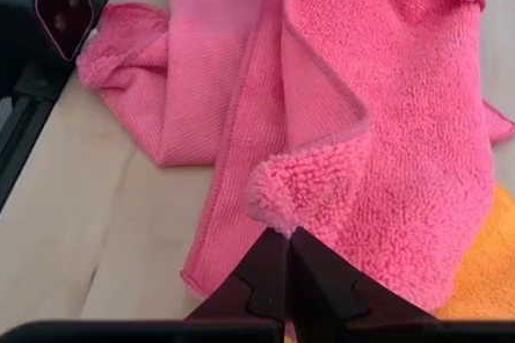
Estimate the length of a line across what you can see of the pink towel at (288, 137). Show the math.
Actual size ≈ 23.5 cm
Edge pixels: (132, 137), (507, 137)
Size in pixels = 507 - 132 = 375 px
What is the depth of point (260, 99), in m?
0.199
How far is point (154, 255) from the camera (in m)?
0.189
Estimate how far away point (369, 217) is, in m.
0.151
